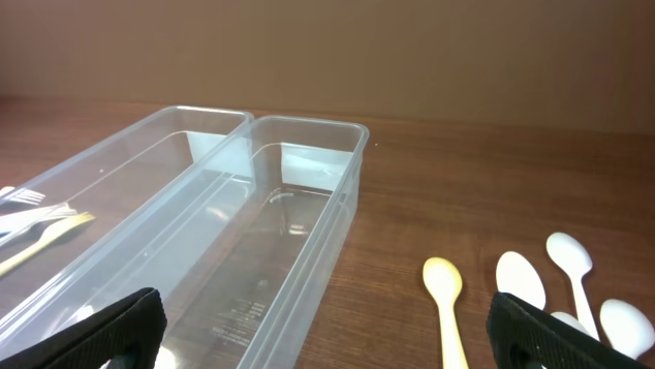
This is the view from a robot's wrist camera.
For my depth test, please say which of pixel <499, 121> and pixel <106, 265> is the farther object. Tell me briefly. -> Pixel <499, 121> is further away.
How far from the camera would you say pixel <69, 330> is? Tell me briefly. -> 7 centimetres, roughly.
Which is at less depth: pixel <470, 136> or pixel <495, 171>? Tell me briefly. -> I'd say pixel <495, 171>.
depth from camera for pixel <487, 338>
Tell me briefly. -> Looks like 26 centimetres.
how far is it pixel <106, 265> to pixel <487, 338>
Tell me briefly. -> Roughly 30 centimetres in a straight line.
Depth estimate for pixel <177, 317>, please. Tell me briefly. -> Pixel <177, 317> sits about 29 centimetres away.
